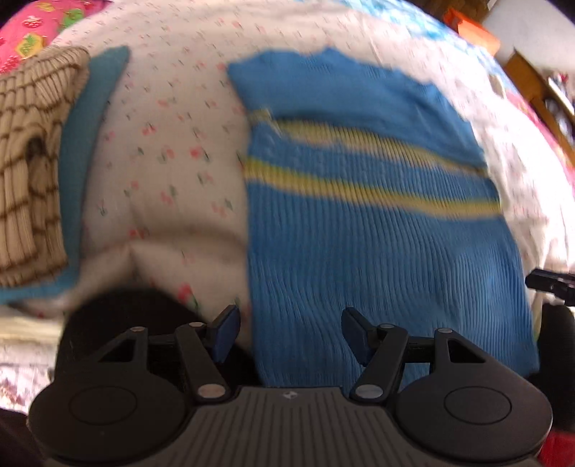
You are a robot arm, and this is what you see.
whether the spot at pixel <407, 86> is farther from the viewer than the spot at pixel <392, 270>
Answer:
yep
I need to know: is the spot at pixel <403, 269> nearer the camera than the spot at pixel <268, 372> is?
Answer:
nope
what depth is the spot at pixel <314, 317> at
Answer:
6.9 inches
So how far is the spot at pixel <392, 270> from the spot at pixel <268, 372>?
Answer:
4.9 inches
Give the depth of the spot at pixel <366, 266> relative to the camera.
Answer:
7.9 inches
Could you estimate how far the spot at pixel <73, 219> is from the camera?
Answer:
6.0 inches
